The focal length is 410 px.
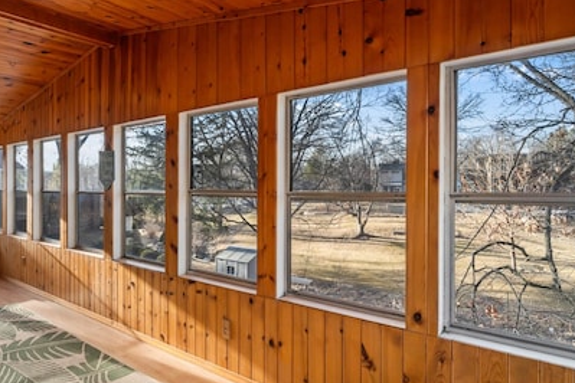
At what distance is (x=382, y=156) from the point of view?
8.44 feet

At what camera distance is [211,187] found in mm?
3346

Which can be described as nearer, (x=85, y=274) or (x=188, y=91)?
(x=188, y=91)

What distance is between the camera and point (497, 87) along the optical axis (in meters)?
2.24

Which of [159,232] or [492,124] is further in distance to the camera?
[159,232]

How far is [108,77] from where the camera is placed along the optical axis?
3.95 m

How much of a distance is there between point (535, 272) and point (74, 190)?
4.45m

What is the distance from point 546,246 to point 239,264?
194cm

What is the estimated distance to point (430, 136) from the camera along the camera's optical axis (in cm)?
231

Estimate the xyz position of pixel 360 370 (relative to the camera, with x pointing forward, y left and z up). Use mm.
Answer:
(2567, -406, -1045)

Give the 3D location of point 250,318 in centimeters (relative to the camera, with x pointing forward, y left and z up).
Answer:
(303, 29, -92)

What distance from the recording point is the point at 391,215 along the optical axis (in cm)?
253

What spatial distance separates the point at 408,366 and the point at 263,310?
1.00 m

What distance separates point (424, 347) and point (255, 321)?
3.76 feet

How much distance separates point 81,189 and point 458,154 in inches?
159

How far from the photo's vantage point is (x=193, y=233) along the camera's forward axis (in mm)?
3501

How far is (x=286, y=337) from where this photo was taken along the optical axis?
2.87 metres

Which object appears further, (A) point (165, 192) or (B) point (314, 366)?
(A) point (165, 192)

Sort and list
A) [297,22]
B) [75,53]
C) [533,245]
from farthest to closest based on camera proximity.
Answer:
[75,53]
[297,22]
[533,245]

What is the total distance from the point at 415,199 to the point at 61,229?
417cm

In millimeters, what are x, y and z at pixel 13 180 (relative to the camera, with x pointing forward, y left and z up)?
(5641, 4153, 155)

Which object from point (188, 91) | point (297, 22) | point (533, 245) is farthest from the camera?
point (188, 91)

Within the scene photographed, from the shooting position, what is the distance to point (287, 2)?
106 inches
